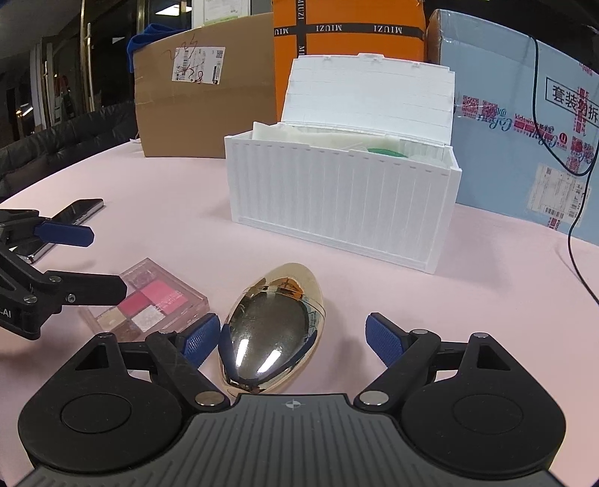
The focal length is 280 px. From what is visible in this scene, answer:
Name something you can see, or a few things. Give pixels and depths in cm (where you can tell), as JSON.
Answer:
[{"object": "egg", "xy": [273, 330], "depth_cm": 12.7}, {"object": "blue box", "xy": [524, 112]}, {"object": "table", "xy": [149, 209], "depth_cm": 34.7}]

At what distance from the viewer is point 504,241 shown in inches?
10.63

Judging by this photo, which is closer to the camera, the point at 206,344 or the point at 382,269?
the point at 206,344

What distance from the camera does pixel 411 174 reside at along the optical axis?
193mm

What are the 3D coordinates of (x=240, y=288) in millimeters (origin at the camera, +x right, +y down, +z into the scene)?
(-39, 29, 213)

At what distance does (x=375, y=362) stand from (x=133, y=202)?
15.19 inches

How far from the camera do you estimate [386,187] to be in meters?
0.209

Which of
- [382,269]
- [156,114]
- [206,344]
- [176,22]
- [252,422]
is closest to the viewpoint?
[252,422]

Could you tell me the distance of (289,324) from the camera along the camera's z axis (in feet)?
0.421

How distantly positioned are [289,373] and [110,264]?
22.2cm

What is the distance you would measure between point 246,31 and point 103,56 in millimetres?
3444

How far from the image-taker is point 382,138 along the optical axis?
0.276 m

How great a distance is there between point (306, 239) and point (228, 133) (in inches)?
13.46

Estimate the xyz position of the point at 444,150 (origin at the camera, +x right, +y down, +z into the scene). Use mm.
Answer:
(166, -108, 254)

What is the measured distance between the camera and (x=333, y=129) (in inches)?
12.08

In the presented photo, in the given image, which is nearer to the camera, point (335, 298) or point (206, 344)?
point (206, 344)

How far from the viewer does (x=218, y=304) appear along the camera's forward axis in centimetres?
19.8

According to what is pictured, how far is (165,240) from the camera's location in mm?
277
